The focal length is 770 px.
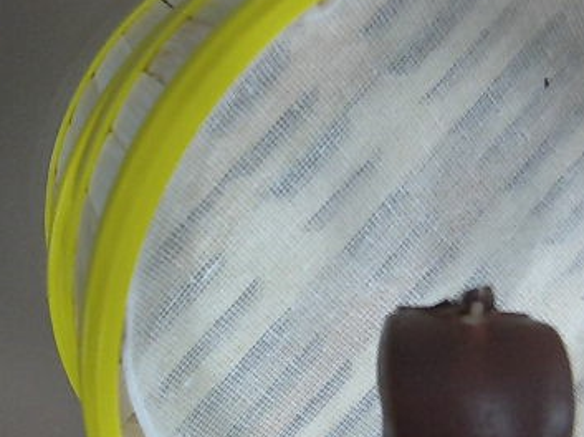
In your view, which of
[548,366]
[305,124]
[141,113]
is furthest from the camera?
[305,124]

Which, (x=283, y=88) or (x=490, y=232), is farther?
(x=490, y=232)

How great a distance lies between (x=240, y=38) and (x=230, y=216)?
6.2 cm

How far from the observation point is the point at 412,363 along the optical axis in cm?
13.4

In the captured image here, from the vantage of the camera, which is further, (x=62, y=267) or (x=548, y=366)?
(x=62, y=267)

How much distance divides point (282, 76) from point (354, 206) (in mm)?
46

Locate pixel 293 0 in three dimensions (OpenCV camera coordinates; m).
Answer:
(0.000, -0.047, 0.164)

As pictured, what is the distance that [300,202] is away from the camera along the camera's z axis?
0.719 ft

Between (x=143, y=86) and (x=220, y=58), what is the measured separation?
0.041m

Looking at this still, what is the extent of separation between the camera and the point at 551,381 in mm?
134

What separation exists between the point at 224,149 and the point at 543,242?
4.50 inches

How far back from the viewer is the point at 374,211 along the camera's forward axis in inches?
8.95

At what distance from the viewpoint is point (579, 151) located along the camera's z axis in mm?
243

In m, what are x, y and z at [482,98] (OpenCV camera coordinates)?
(0.057, -0.036, 0.226)

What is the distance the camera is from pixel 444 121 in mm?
224

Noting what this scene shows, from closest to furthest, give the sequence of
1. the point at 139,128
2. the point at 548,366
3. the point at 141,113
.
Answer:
1. the point at 548,366
2. the point at 139,128
3. the point at 141,113

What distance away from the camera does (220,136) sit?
203 millimetres

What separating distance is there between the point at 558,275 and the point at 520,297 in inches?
0.62

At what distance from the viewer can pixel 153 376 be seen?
0.217 metres

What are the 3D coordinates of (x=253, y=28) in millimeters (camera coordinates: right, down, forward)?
(-8, -41, 164)

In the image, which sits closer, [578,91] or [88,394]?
[88,394]

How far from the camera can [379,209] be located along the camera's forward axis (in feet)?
0.747

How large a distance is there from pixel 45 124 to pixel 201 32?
111mm
